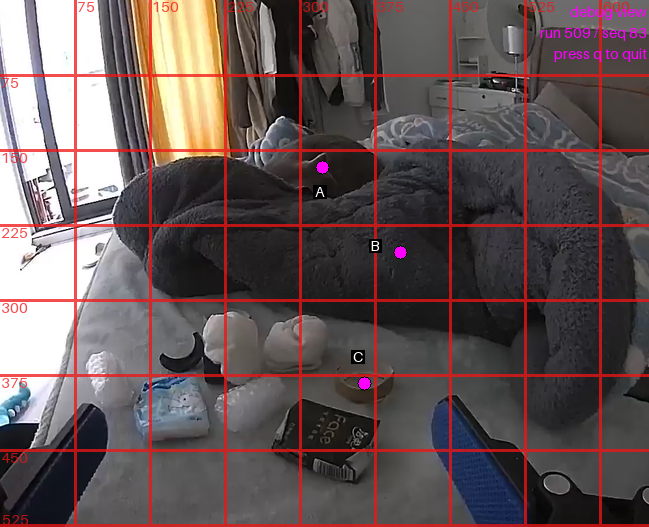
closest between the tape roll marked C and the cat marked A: The tape roll
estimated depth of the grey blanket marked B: 47 centimeters
